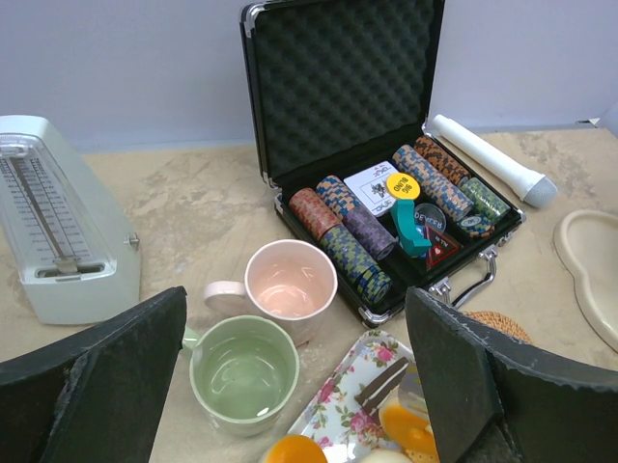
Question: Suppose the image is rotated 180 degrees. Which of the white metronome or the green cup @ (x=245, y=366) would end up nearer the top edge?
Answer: the green cup

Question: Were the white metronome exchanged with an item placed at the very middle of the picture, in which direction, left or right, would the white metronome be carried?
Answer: right

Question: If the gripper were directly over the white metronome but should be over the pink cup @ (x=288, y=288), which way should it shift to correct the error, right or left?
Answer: right

